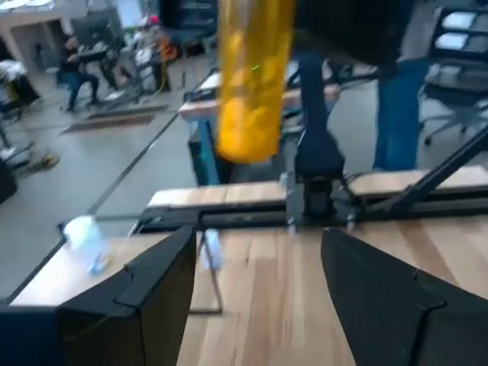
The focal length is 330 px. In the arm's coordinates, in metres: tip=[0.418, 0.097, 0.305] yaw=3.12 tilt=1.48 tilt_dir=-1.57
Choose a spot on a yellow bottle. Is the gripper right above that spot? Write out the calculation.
Yellow bottle: pixel (256, 20)
Going straight down, the gripper lands: below the image
Gap right in the image ≈ 0.008 m
Gap up in the image ≈ 0.028 m
Image right, in the arm's axes = (cos(yaw), sin(yaw)) = (cos(3.12), sin(3.12)) = (-1.000, 0.022)
Image up, in the arm's axes = (-sin(yaw), cos(yaw)) = (-0.022, -1.000)
Move = gap right × image right + gap up × image up = 0.008 × (-1.000, 0.022) + 0.028 × (-0.022, -1.000) = (-0.009, -0.028) m
Goal = tip + move = (0.418, 0.097) + (-0.009, -0.028) = (0.409, 0.069) m
Length of the move = √((-0.009)² + (-0.028)²) = 0.029 m
Lined up (within 0.02 m)? 0.029 ≥ 0.02, so no
